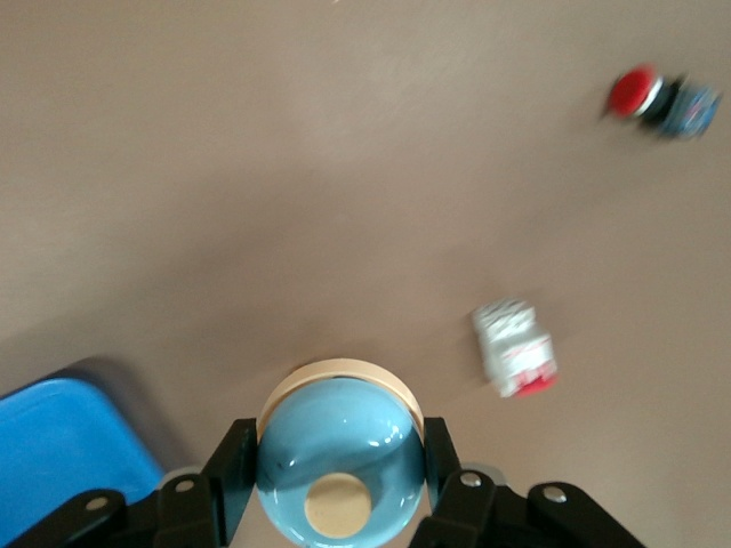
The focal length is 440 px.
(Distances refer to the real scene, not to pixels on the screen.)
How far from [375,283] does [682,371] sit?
13.94 inches

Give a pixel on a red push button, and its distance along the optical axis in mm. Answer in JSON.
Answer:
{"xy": [658, 98], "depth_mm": 357}

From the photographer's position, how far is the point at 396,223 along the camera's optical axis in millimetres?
393

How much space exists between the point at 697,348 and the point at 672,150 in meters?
0.22

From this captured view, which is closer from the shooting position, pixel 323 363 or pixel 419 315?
pixel 323 363

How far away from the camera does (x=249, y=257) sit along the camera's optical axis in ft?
1.27

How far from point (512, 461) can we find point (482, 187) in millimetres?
302

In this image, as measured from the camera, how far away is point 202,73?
1.123 ft

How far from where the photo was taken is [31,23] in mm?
320

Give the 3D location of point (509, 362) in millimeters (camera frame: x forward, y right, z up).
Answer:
(375, 120, -74)

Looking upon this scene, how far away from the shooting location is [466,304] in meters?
0.42

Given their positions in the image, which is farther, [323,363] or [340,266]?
[340,266]

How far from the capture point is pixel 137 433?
422mm

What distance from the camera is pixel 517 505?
110mm

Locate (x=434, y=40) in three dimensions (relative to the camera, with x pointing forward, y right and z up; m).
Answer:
(0.354, 0.054, 0.190)

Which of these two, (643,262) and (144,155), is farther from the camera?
(643,262)

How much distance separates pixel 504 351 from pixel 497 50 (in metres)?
0.25

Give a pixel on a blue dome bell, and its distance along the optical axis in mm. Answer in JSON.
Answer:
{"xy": [338, 461], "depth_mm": 134}

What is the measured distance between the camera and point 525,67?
368 mm
